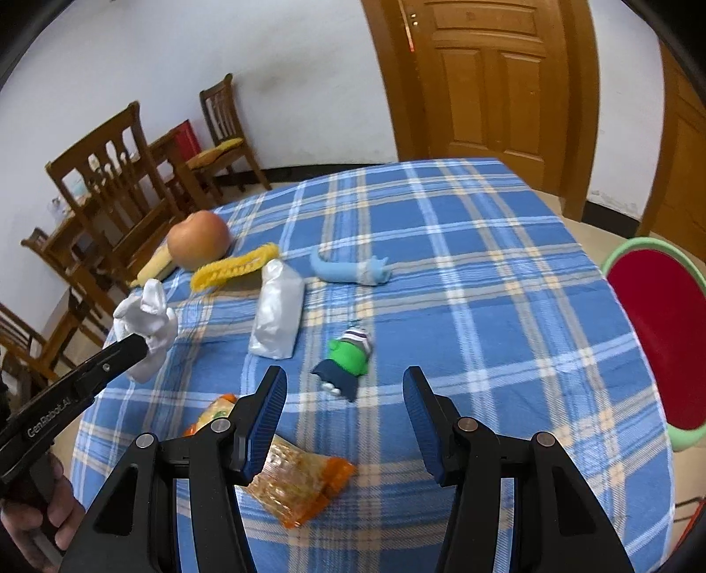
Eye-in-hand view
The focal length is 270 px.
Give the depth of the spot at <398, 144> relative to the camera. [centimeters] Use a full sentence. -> The camera sees the spot at <398, 144> at a depth of 117.6 centimeters.
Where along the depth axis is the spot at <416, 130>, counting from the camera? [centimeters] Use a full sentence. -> The camera sees the spot at <416, 130> at a depth of 115.2 centimeters.
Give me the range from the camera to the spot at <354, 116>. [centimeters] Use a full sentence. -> Measured from the camera, the spot at <354, 116> is 116.8 centimeters away.
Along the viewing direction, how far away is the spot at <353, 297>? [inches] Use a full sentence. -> In this image, the depth of the spot at <353, 297> is roughly 8.1 inches.
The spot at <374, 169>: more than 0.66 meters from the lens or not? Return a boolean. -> False
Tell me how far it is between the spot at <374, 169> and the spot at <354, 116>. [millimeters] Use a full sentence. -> The spot at <354, 116> lies at a distance from the spot at <374, 169> of about 1124 millimeters.
